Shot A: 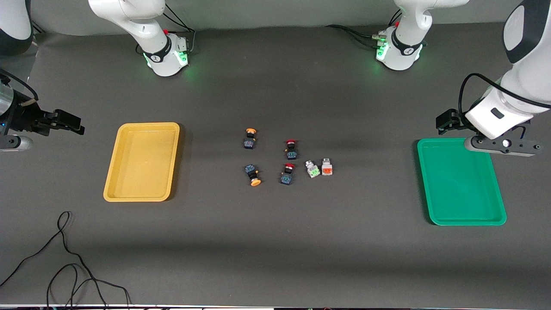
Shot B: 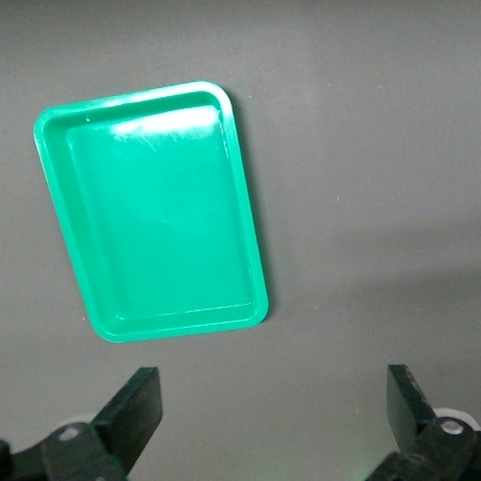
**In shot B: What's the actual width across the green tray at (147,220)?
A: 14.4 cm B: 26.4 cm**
B: 26.4 cm

